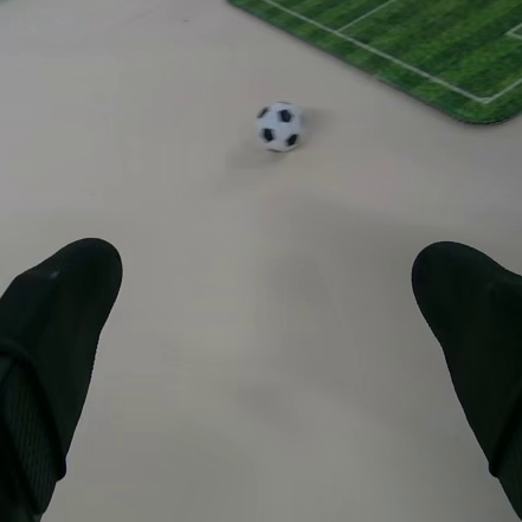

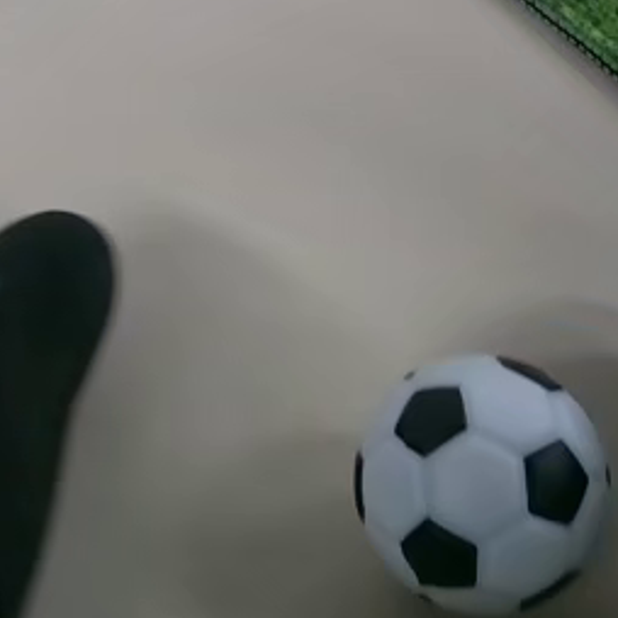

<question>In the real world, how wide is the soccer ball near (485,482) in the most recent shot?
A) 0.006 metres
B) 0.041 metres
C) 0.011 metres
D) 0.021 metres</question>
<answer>D</answer>
